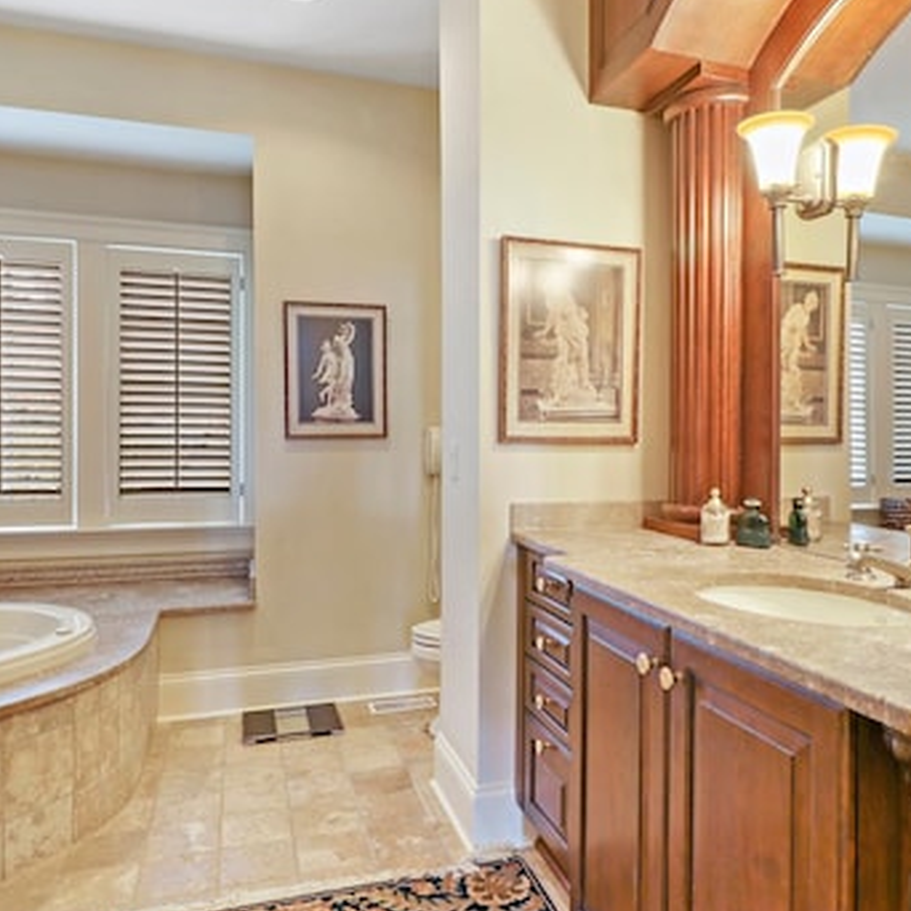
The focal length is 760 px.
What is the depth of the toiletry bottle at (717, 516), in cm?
215.8
